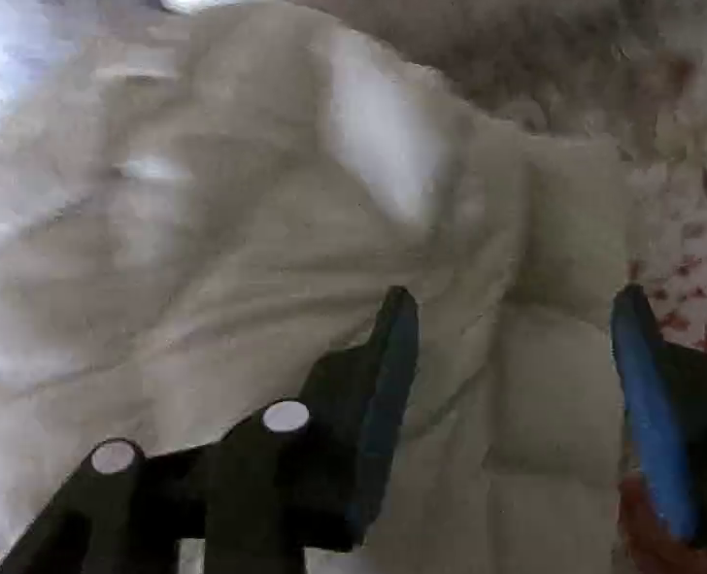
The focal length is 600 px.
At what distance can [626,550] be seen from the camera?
15.2 centimetres

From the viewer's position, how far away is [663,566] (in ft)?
0.476

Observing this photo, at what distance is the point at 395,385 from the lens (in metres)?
0.095

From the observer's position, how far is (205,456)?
0.084 m

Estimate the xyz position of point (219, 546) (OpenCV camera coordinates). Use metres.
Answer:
(-0.017, 0.031, 0.065)

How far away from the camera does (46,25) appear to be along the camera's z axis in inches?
11.11

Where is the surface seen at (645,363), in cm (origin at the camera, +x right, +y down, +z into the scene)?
(4.5, 1.4, 8.6)

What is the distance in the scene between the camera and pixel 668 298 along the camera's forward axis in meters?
0.185

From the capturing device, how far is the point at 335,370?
0.094m

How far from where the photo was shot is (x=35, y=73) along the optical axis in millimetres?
306

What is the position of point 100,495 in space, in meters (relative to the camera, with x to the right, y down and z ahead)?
(-0.036, 0.029, 0.073)

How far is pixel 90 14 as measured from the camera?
0.909 feet
